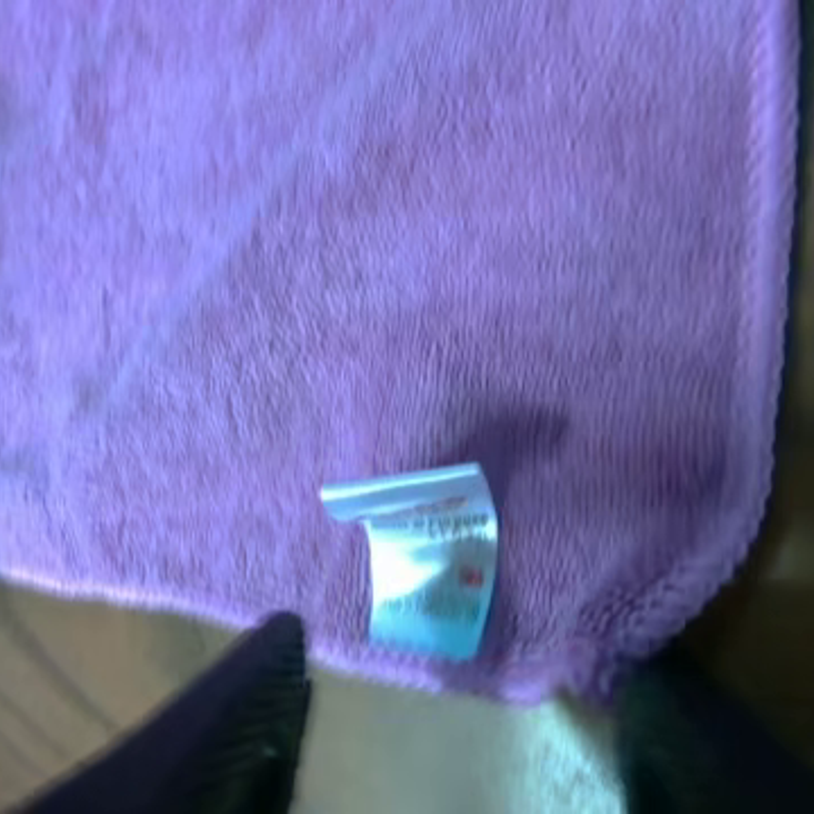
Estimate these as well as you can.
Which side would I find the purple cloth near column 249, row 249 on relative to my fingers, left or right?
left

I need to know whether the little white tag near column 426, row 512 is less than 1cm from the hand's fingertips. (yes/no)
no

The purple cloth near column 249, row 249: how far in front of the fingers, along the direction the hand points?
55mm

